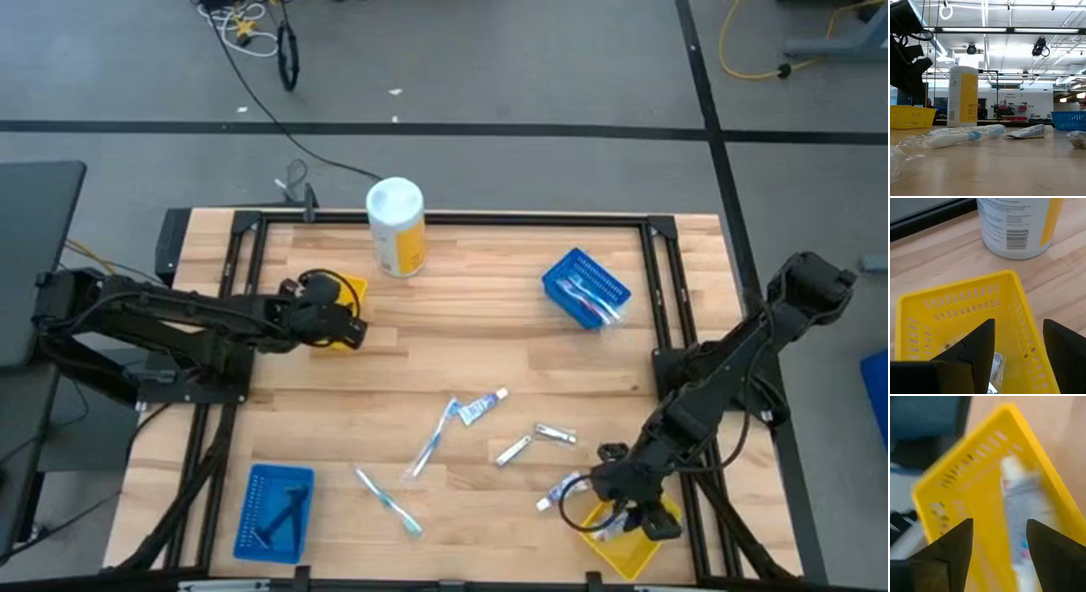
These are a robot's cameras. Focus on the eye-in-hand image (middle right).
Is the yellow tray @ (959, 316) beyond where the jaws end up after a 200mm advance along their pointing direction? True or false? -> false
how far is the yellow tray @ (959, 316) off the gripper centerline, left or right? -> 61mm left
